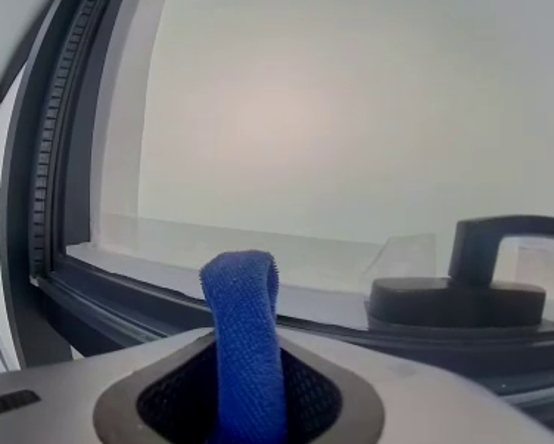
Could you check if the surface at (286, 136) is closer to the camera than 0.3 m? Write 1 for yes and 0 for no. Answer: 1
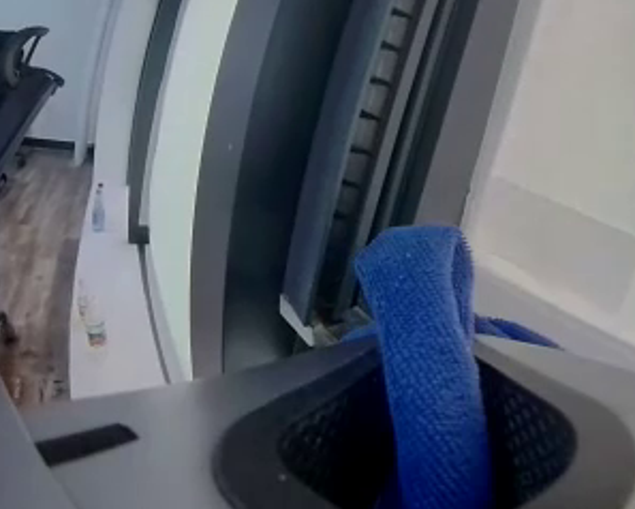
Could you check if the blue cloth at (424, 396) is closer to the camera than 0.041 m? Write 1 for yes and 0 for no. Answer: 0
